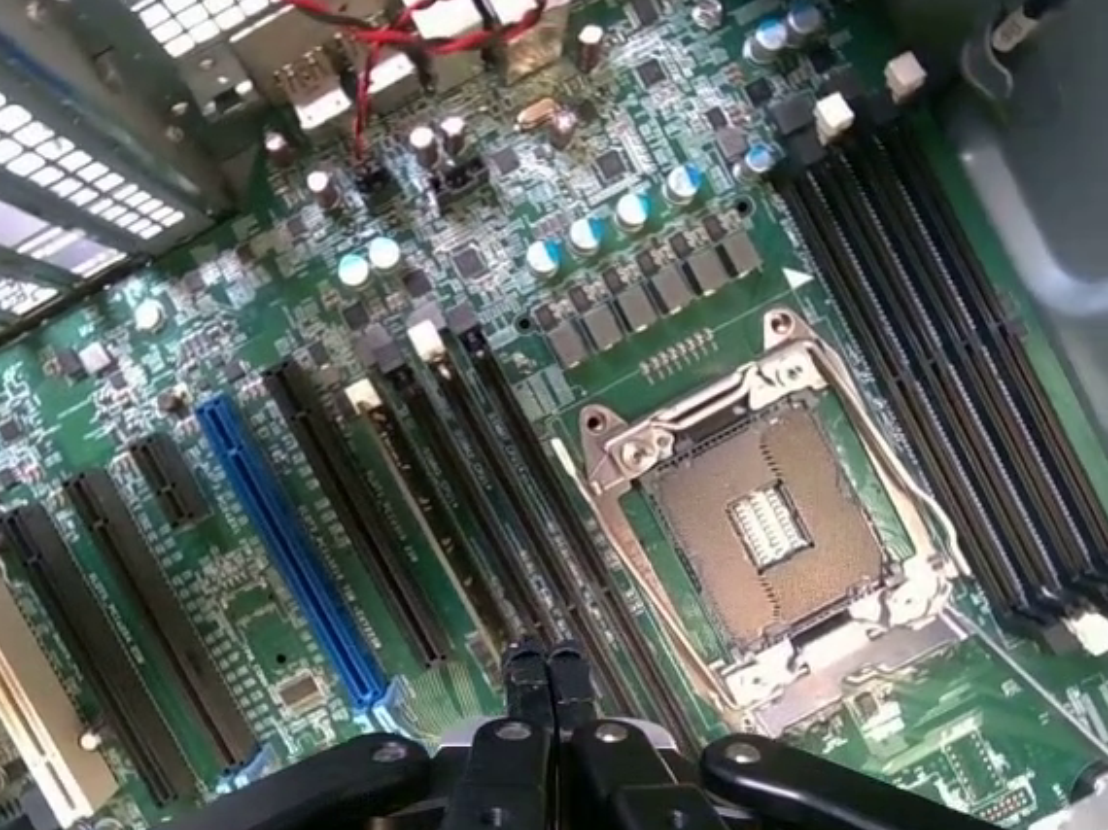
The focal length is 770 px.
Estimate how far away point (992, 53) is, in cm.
18.0
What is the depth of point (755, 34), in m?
0.198
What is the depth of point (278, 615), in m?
0.212
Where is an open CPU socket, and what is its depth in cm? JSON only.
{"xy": [772, 535], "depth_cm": 20.8}
